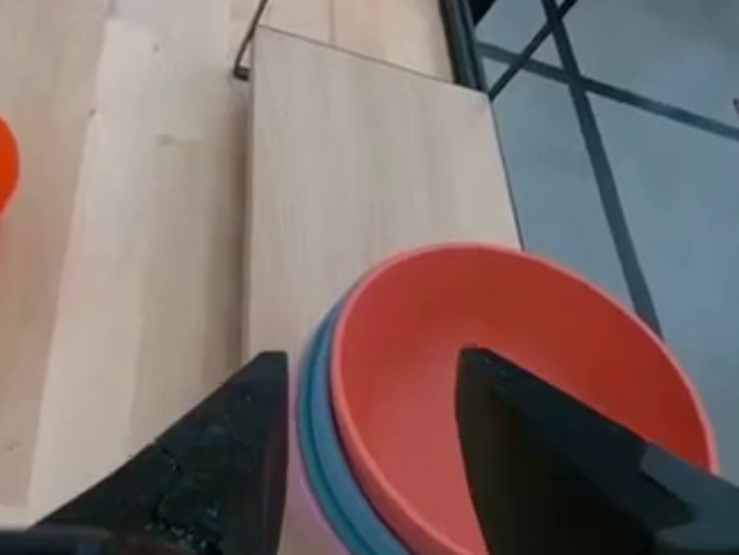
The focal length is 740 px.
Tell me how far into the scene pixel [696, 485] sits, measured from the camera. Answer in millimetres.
69mm

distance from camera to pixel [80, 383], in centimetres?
38.0cm

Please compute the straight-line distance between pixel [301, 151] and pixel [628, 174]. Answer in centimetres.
195.8cm

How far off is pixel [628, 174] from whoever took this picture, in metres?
2.246m

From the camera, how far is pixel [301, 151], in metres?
0.476m

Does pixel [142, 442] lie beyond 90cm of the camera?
No

